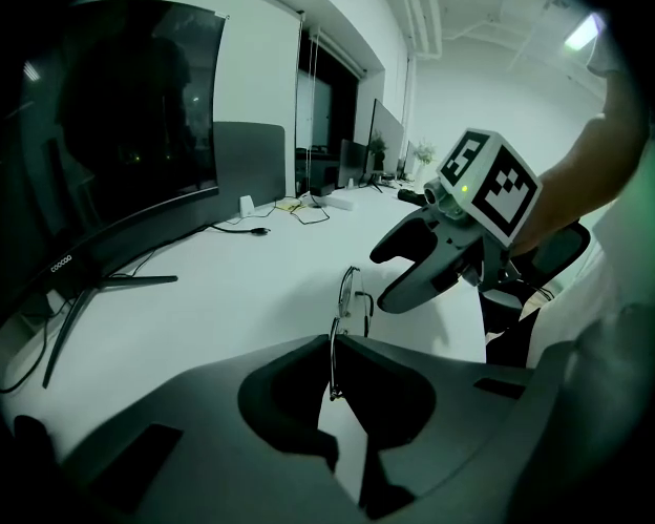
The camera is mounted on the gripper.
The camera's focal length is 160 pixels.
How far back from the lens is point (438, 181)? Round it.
0.14 metres, roughly.
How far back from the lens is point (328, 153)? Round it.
1.16 metres, roughly.
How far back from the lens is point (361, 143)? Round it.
1.23 metres, roughly.
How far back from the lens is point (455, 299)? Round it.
0.22 metres, roughly.
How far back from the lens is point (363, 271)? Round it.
0.27 metres, roughly.
